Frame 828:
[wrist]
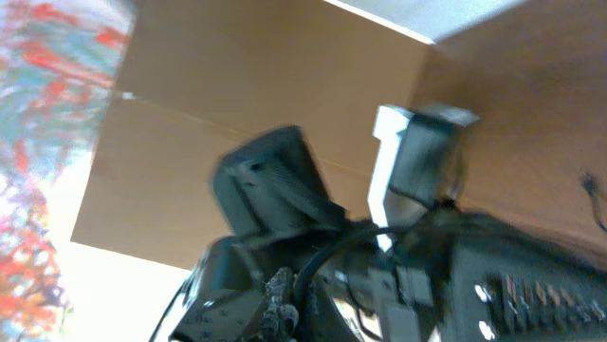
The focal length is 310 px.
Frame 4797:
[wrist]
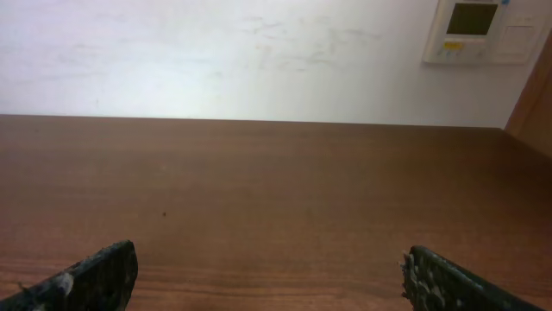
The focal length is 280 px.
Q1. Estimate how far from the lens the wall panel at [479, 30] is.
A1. The depth is 54.7 centimetres.

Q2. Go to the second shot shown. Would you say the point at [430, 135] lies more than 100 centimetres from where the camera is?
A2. nope

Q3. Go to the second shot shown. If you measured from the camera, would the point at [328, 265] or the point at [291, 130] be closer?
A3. The point at [328, 265], by the look of it.

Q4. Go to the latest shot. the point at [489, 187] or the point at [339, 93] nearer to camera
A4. The point at [489, 187], by the look of it.

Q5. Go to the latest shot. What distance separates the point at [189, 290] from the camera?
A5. 26.5 centimetres, roughly.

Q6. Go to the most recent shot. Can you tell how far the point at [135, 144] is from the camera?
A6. 51.1 centimetres from the camera.

